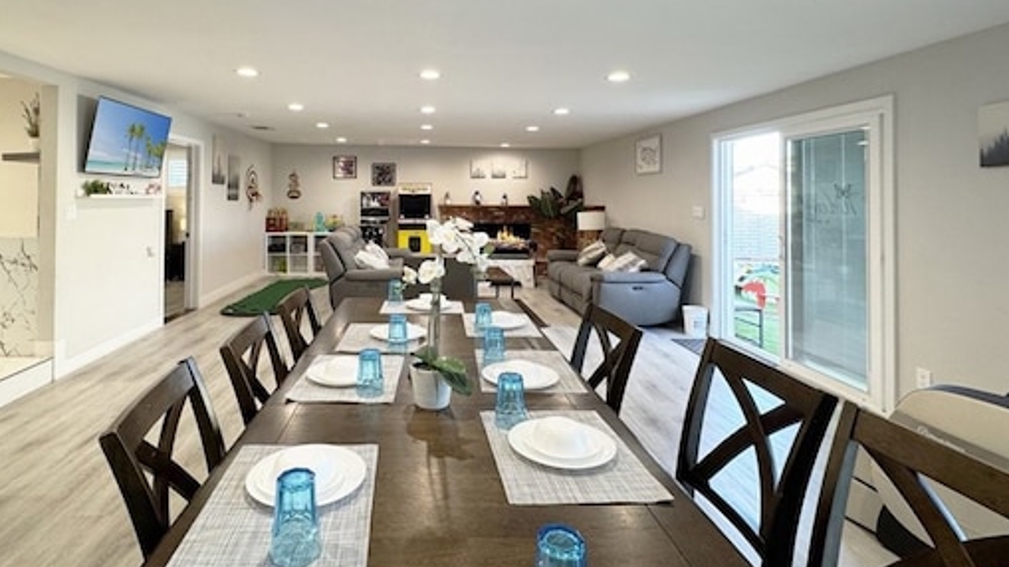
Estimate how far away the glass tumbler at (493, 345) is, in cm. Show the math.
Edges: (493, 325), (493, 363)
Physical size ≈ 13.5 cm
Size in the image = 363 - 325 = 38 px
Focal length ≈ 520 px
Depth = focal length · physical size / size in the image = 520 · 13.5 / 38 = 184.7 cm
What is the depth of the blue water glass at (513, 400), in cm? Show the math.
Edges: (508, 371), (508, 430)
Physical size ≈ 15.5 cm
Size in the image = 430 - 371 = 59 px
Depth = focal length · physical size / size in the image = 520 · 15.5 / 59 = 136.6 cm
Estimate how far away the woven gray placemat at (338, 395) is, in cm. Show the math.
Edges: (288, 389), (398, 389)
Physical size ≈ 32.9 cm
Size in the image = 398 - 288 = 110 px
Depth = focal length · physical size / size in the image = 520 · 32.9 / 110 = 155.5 cm
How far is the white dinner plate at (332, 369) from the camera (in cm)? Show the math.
Edges: (305, 371), (359, 371)
Physical size ≈ 17.4 cm
Size in the image = 359 - 305 = 54 px
Depth = focal length · physical size / size in the image = 520 · 17.4 / 54 = 167.6 cm
